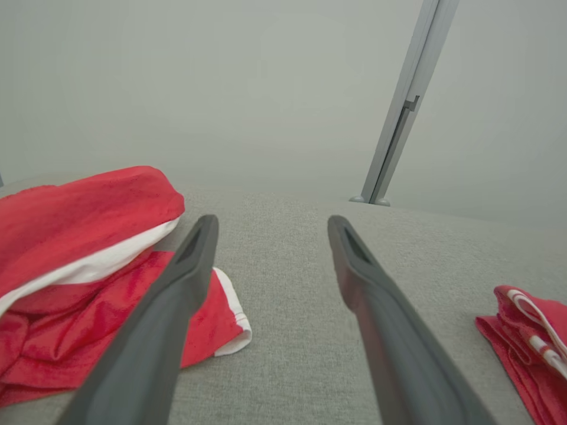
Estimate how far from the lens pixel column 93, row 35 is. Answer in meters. About 0.565 m from the camera.
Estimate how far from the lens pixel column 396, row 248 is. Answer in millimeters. 338 mm.
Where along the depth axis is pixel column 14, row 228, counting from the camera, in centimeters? Around 17.3 cm.
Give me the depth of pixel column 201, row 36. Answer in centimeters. 56.9 cm, roughly.
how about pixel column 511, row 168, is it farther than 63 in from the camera No
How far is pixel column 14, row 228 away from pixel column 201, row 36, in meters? Around 0.538 m.
